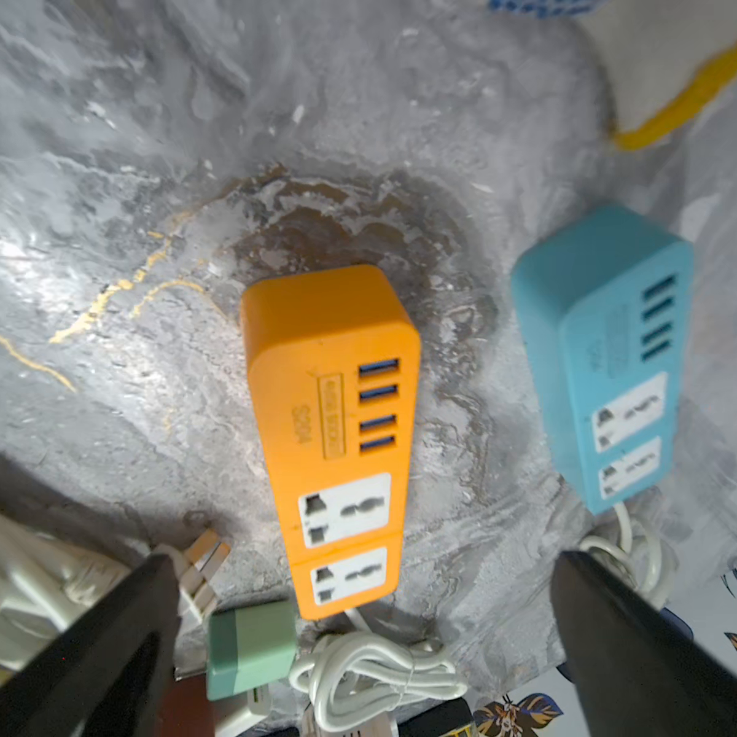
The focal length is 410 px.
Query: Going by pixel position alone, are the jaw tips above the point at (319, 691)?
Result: Yes.
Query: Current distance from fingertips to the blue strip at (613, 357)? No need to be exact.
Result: 0.11 meters.
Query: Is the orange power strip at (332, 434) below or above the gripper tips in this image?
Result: Above.
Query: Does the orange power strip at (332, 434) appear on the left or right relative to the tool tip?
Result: Left.
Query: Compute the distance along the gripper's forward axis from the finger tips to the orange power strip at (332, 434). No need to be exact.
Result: 0.04 meters.
